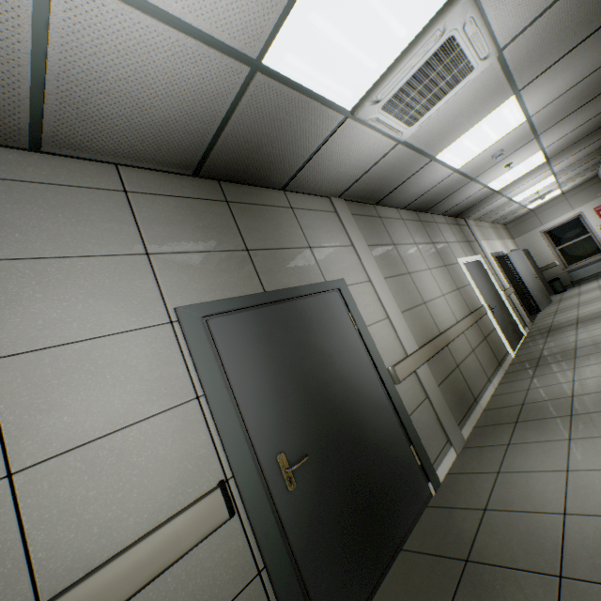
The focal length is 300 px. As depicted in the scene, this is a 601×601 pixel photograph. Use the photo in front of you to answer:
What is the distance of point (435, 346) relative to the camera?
153 inches

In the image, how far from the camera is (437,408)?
10.9 ft

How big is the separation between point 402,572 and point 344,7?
141 inches

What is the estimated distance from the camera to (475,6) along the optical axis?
204 centimetres

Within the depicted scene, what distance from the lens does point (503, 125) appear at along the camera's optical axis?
3.92m

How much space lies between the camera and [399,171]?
3.93 metres

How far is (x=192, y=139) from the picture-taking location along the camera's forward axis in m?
2.13

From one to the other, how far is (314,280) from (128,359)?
69.8 inches

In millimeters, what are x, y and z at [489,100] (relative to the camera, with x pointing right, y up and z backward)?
(2043, 2154, -3244)

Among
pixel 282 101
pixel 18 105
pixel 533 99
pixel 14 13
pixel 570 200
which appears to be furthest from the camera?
pixel 570 200

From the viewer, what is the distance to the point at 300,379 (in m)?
2.31

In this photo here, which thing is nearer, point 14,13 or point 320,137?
point 14,13

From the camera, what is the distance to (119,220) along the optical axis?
194 cm

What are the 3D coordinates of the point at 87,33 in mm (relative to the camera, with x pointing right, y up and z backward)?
(-964, 1211, -1362)

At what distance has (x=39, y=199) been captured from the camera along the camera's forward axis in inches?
66.6

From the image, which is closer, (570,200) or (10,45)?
(10,45)

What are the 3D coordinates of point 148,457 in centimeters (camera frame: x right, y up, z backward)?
(-76, -79, -151)

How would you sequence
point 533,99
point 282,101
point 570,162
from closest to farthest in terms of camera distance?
point 282,101
point 533,99
point 570,162

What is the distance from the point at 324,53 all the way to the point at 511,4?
1.50m

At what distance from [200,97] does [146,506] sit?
2286mm

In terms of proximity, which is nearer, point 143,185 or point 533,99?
point 143,185

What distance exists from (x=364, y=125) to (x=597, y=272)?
13.0 m

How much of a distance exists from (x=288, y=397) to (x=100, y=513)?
119cm
